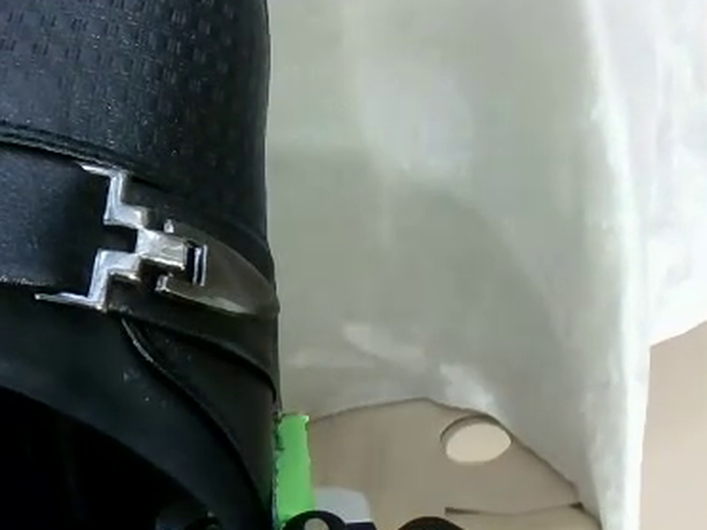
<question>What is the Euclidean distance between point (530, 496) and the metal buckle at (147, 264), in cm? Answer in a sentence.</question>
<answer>The 3D distance between point (530, 496) and the metal buckle at (147, 264) comes to 18.3 centimeters.</answer>
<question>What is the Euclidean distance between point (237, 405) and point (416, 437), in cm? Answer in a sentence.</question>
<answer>The 3D distance between point (237, 405) and point (416, 437) comes to 18.5 centimeters.</answer>
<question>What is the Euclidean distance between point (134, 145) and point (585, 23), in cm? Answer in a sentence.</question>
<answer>The 3D distance between point (134, 145) and point (585, 23) comes to 9.3 centimeters.</answer>
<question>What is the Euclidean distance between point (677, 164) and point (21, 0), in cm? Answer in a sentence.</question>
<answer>The 3D distance between point (677, 164) and point (21, 0) comes to 25.0 centimeters.</answer>
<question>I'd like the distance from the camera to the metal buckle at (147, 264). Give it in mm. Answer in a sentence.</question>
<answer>Along the camera's viewing axis, the metal buckle at (147, 264) is 94 millimeters out.</answer>
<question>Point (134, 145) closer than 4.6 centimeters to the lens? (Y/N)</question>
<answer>N</answer>
